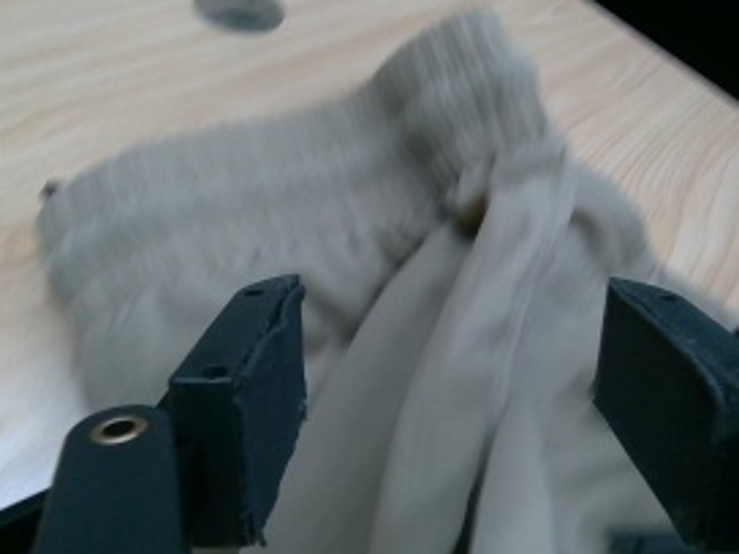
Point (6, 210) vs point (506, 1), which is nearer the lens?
point (6, 210)
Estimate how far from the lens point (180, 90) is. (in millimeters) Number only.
291
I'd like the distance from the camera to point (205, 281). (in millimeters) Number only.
226
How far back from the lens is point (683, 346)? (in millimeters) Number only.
75
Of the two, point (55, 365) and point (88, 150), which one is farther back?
point (88, 150)
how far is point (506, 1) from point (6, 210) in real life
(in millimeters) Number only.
345
